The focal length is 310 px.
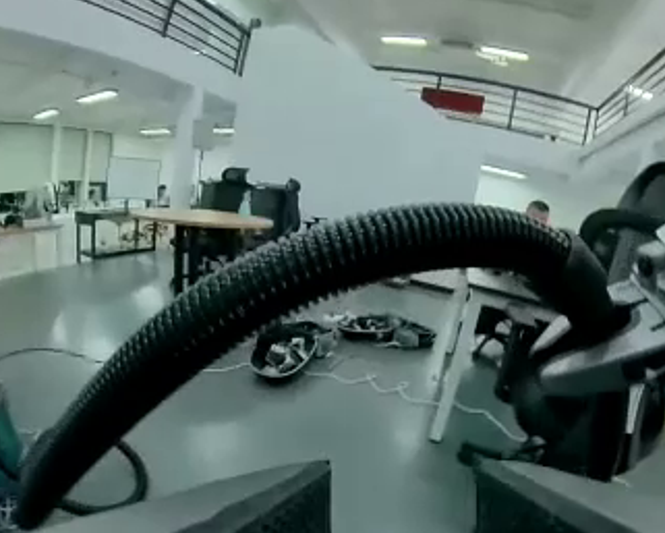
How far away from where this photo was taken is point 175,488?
892 mm

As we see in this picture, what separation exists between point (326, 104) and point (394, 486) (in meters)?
4.71

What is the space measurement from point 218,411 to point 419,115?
4244mm

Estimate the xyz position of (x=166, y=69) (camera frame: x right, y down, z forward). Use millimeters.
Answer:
(-2313, -2673, 3894)

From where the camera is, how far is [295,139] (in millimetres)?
4675

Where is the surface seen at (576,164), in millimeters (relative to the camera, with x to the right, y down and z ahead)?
(4215, -1984, 4466)

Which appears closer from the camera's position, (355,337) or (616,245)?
(616,245)

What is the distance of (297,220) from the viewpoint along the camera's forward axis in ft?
13.77

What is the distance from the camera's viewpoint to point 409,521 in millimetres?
820

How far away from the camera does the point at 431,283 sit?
433.0cm

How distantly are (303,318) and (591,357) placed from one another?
258.6 cm

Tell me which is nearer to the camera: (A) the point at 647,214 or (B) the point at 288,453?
(A) the point at 647,214

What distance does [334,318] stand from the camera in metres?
2.56

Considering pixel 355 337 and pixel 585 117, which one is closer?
pixel 355 337

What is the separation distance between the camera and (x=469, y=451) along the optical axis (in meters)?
1.09

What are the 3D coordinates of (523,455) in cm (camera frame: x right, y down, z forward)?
(75.6, 76.8, 97.4)

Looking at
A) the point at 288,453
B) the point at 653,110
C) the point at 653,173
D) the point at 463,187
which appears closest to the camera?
the point at 653,173

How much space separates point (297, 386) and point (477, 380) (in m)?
1.21

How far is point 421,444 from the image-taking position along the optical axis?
3.986 feet

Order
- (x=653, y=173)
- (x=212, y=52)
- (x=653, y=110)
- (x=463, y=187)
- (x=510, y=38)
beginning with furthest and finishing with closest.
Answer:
(x=510, y=38) > (x=212, y=52) > (x=463, y=187) > (x=653, y=110) > (x=653, y=173)

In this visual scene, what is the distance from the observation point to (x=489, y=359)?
222.6 cm

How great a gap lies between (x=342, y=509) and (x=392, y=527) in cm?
18.0

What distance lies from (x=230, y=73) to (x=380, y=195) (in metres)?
3.28
